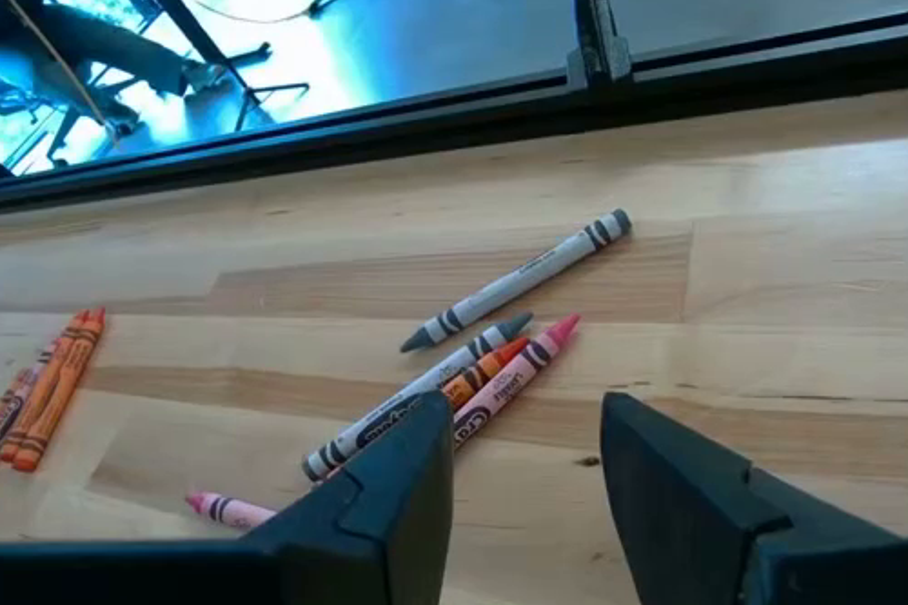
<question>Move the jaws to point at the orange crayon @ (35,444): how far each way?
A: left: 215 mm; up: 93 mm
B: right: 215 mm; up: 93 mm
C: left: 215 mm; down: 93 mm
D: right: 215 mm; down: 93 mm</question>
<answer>C</answer>
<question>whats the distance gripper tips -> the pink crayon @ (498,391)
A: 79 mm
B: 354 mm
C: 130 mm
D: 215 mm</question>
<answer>A</answer>
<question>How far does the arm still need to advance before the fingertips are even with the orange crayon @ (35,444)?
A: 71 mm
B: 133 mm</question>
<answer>B</answer>
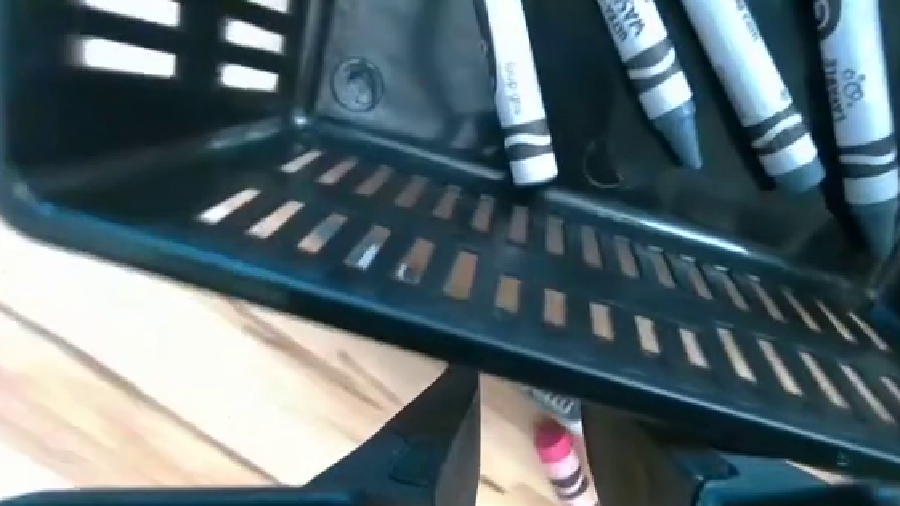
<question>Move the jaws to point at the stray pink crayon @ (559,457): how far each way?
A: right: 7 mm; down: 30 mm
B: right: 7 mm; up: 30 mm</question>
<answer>A</answer>
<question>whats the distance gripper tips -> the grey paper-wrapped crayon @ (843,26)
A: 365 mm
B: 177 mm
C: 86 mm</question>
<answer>C</answer>
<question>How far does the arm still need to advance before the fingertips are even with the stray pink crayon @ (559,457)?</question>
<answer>12 mm</answer>
